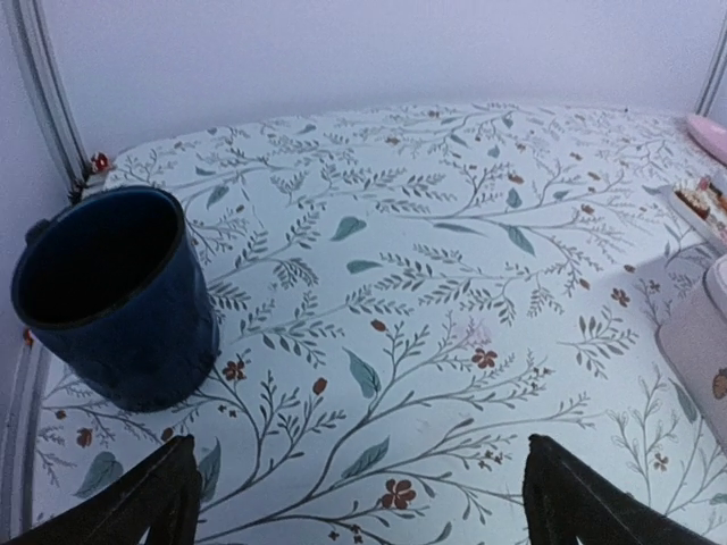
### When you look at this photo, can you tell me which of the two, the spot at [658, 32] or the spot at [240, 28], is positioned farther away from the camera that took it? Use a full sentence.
Of the spot at [658, 32] and the spot at [240, 28], the one farther from the camera is the spot at [658, 32].

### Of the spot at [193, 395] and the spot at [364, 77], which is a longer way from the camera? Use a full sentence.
Of the spot at [193, 395] and the spot at [364, 77], the one with the larger depth is the spot at [364, 77].

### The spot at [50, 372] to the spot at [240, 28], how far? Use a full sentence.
The straight-line distance between the spot at [50, 372] and the spot at [240, 28] is 14.3 inches.

